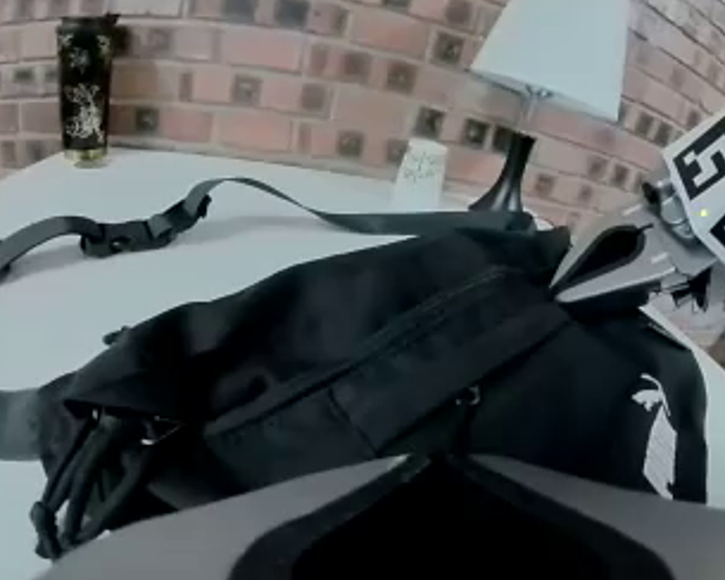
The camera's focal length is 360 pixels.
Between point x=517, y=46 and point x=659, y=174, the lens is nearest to point x=659, y=174.
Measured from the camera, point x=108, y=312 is 8.2 inches away.
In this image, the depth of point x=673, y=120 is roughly 21.1 inches.
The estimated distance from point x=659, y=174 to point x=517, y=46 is 10.0 inches.
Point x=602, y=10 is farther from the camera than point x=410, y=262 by 4.6 inches.
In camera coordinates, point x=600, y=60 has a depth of 13.2 inches.
